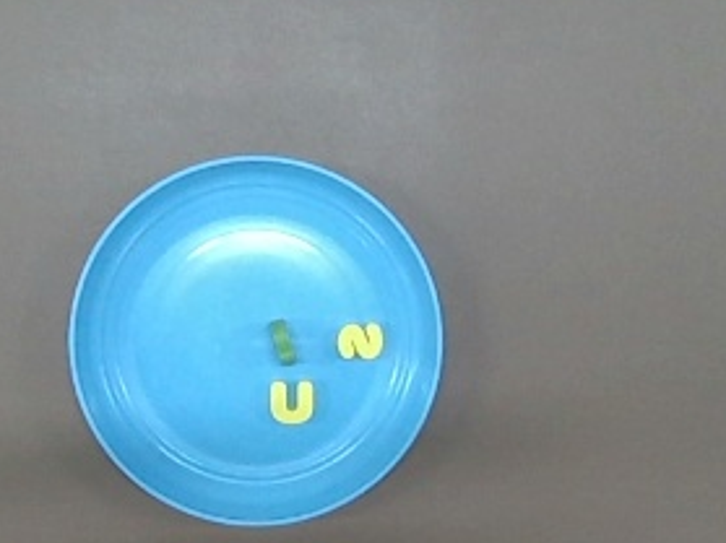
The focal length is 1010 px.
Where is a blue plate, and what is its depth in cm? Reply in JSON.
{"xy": [256, 326], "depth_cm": 55.0}
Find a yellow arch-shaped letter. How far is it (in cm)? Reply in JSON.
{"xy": [303, 409], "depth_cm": 55.2}
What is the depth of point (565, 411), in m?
0.564
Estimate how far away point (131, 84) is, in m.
0.538
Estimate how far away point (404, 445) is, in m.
0.539
